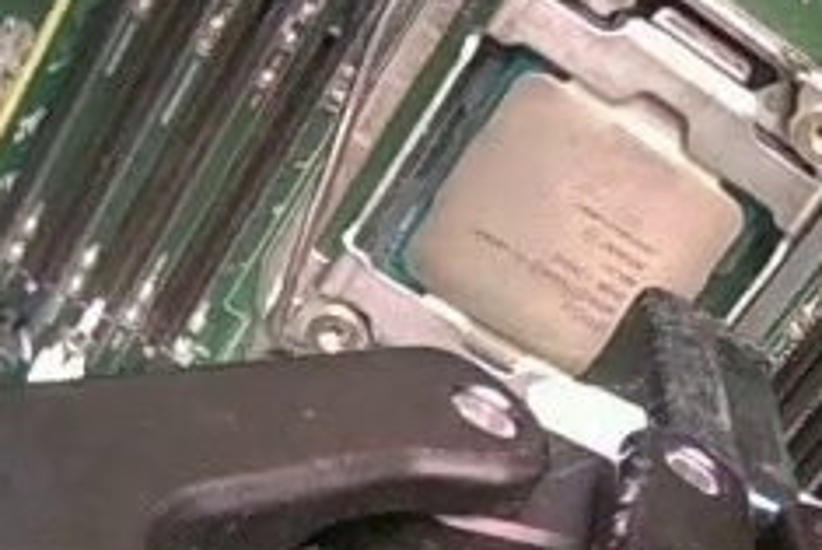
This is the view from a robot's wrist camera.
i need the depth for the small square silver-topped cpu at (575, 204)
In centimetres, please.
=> That's 21.7 cm.
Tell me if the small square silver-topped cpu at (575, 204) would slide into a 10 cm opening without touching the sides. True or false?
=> true
